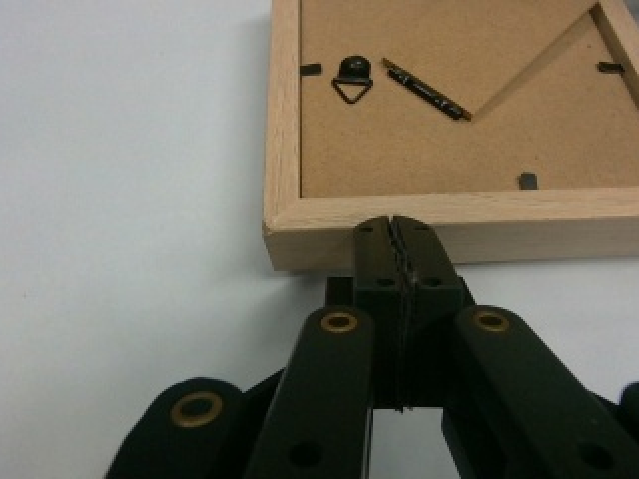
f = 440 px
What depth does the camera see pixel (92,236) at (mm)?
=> Roughly 140mm.
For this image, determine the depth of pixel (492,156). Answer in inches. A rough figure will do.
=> Around 4in.
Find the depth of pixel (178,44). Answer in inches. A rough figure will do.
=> Maybe 7in.
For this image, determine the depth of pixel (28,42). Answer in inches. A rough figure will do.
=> Around 7in.
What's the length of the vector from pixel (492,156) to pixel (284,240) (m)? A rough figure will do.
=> Just about 0.06m.
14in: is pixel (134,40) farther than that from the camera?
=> No
